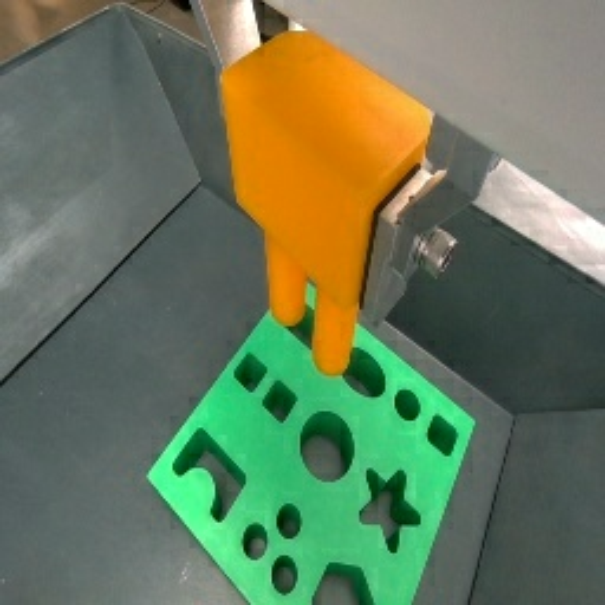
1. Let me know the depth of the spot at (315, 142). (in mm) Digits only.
117
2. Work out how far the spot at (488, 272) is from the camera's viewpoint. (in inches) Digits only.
15.1
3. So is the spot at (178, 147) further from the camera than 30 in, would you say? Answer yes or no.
no
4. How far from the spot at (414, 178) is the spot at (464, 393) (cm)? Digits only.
38.2
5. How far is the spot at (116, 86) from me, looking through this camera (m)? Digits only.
0.502
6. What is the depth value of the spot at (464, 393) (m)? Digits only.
0.443
